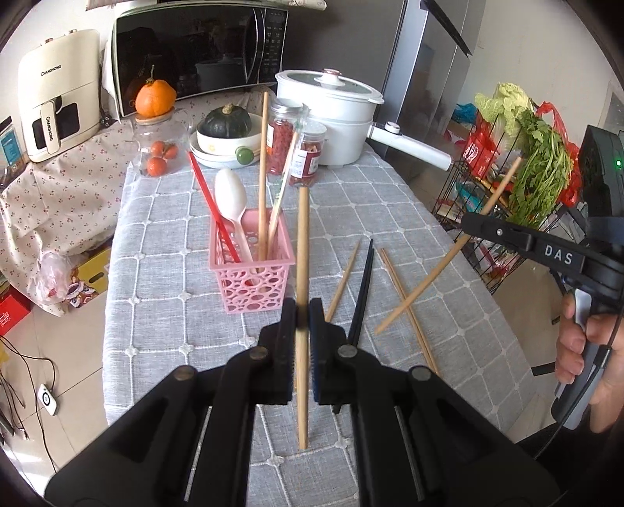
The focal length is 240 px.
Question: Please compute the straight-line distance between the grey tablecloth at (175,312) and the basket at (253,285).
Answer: ~114 millimeters

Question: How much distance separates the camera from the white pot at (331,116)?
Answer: 397 millimeters.

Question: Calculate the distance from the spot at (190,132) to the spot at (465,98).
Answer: 2790 millimeters or so.

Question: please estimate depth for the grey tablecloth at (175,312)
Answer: Close to 253 millimeters.

